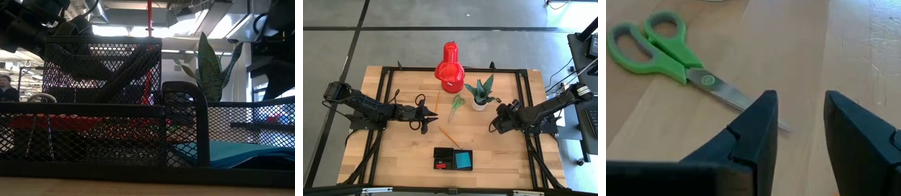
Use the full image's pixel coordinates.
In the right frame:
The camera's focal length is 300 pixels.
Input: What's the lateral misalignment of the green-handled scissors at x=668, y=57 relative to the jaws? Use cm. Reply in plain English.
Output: The horizontal offset in the image from the tool tip to the green-handled scissors at x=668, y=57 is 10.0 centimetres left.
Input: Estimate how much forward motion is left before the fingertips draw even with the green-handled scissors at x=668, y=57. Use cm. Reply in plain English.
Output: The forward offset of the green-handled scissors at x=668, y=57 from the gripper's fingertips along the gripper's axis is 15.0 centimetres.
